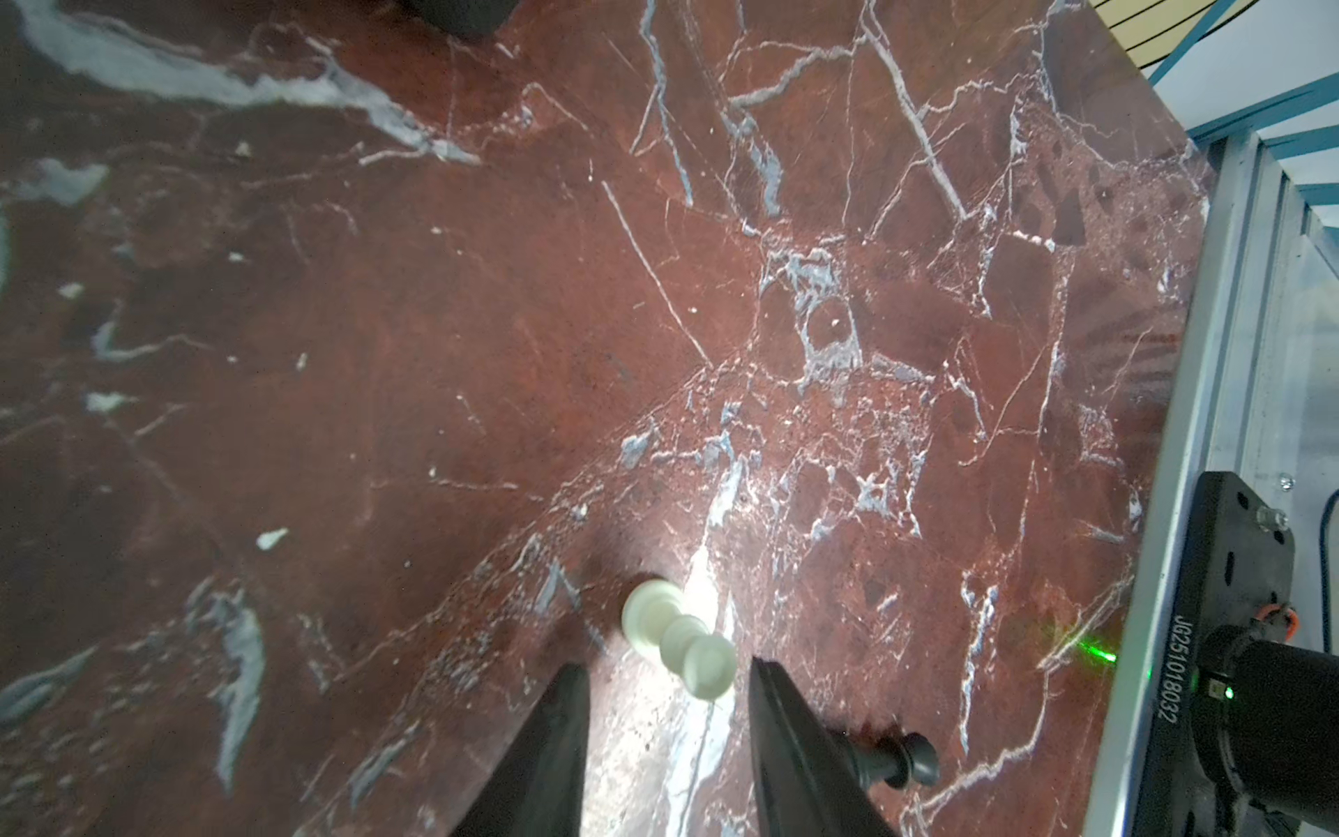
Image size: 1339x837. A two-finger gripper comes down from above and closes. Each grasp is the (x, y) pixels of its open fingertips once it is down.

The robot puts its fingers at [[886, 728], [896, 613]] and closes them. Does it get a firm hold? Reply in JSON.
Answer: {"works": false, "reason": "finger_hits_object"}

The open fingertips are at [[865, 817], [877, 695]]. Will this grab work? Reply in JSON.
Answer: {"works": true}

